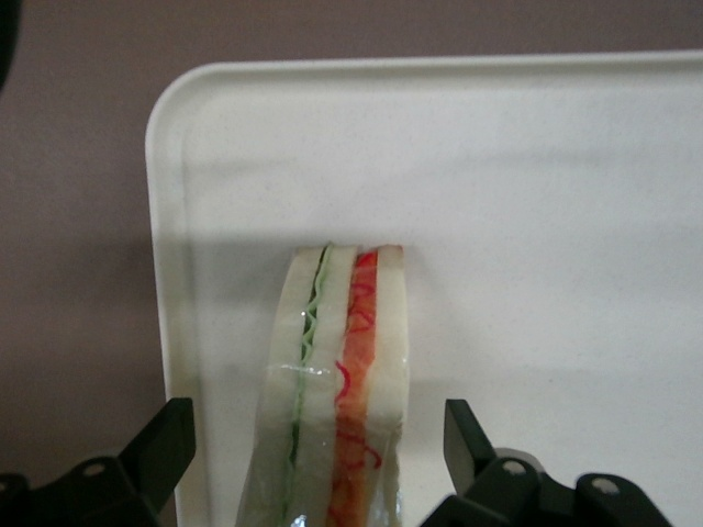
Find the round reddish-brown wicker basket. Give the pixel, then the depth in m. not in this picture
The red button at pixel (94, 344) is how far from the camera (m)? not visible
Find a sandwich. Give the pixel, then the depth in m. (335, 372), 0.128 m
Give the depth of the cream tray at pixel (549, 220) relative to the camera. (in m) 0.183 m
